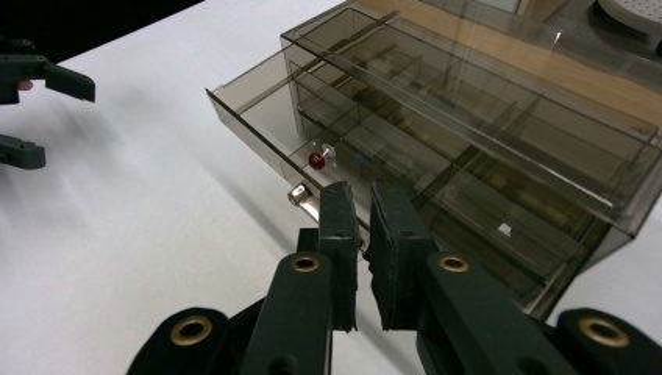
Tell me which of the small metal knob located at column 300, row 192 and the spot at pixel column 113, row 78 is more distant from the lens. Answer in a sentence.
The spot at pixel column 113, row 78, it's more distant.
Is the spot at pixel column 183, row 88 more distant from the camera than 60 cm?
no
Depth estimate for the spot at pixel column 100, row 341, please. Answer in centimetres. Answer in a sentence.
The spot at pixel column 100, row 341 sits about 22.8 cm away.
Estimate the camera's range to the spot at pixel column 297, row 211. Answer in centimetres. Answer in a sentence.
It's roughly 28.0 cm from the lens.
